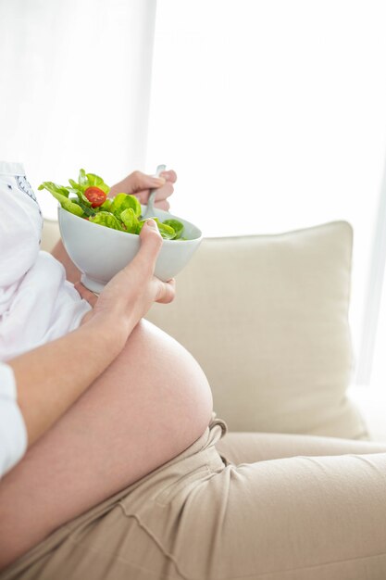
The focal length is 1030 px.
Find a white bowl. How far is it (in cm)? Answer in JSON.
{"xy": [120, 248], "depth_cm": 127.7}
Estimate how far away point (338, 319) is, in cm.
172.5
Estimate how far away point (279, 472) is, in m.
1.23
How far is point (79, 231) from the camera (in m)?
1.28
